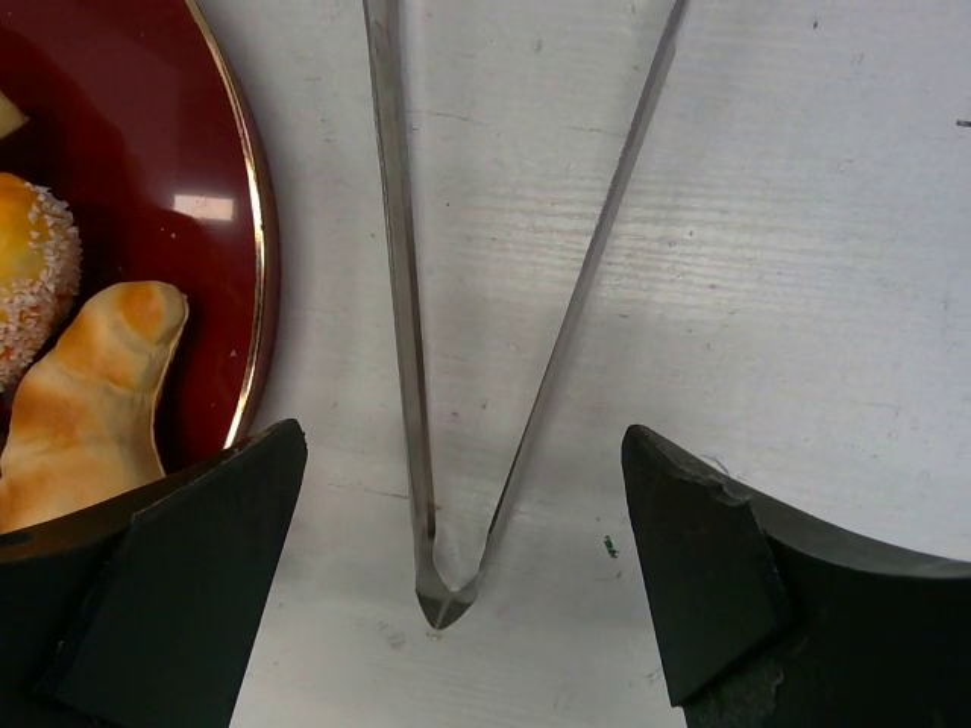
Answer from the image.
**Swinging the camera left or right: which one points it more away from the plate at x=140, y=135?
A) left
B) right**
B

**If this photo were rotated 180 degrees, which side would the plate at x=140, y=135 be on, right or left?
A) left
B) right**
B

